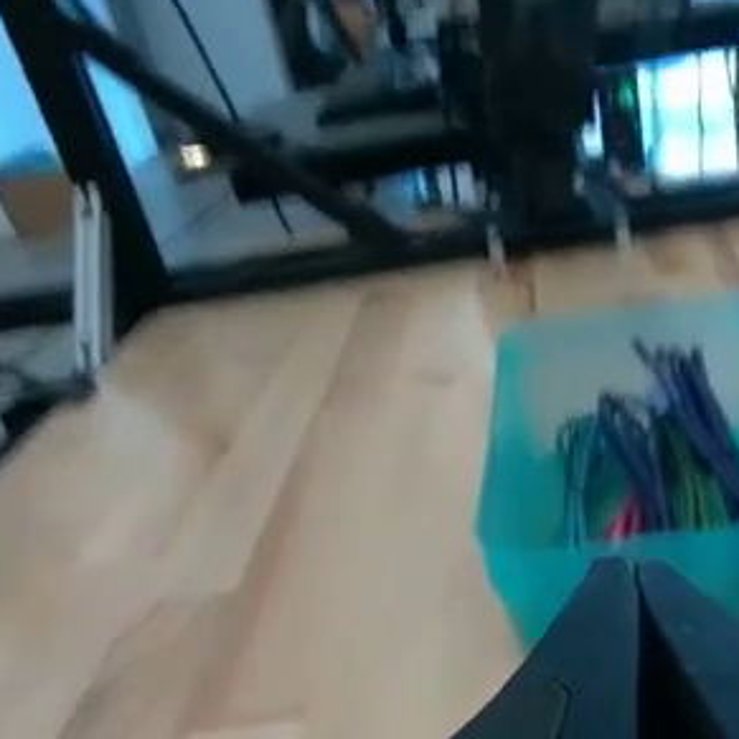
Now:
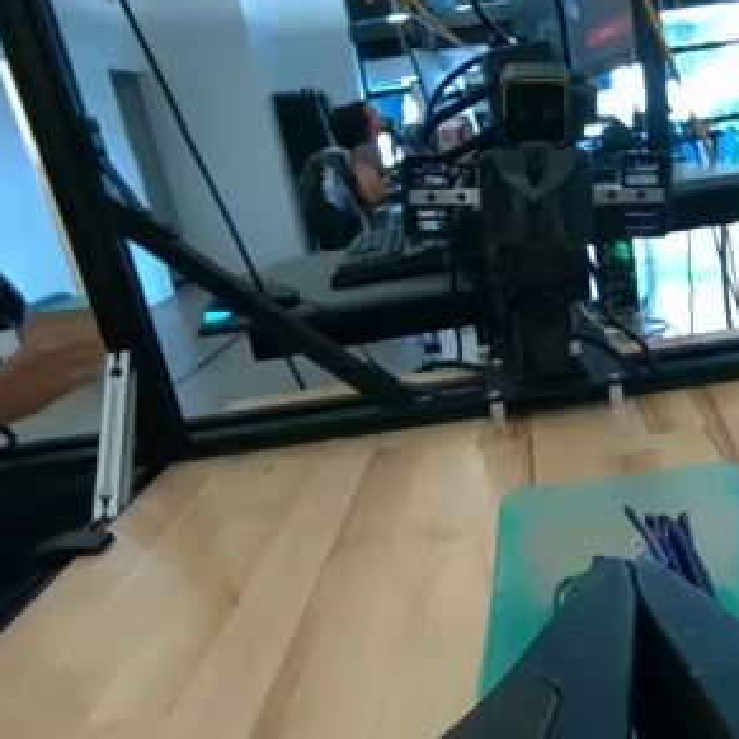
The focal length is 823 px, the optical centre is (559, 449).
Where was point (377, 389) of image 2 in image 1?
[368, 232]
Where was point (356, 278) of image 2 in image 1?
[342, 111]
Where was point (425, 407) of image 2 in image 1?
[419, 250]
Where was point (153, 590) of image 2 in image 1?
[139, 438]
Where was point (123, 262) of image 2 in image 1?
[80, 82]
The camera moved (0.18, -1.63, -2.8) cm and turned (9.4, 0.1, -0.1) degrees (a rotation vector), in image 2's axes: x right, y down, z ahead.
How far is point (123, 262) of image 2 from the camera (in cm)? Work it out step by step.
Match in image 1: (80, 82)
Lens distortion: small
Corrected for the turn = (80, 82) rotated by (-9.4, -0.1, 0.1) degrees = (106, 233)
Disparity in y = 233 − 262 = -29 px
Pixels from centre = 233 − 449 = -216 px
Depth = (focal length × move down − pixels from centre × move ahead) / disparity = (823 × (-1.63) − (-216) × (-2.8)) / (-29) = (-1341.49 − 604.8) / (-29) = -1946.29 / (-29) = 67.1 cm
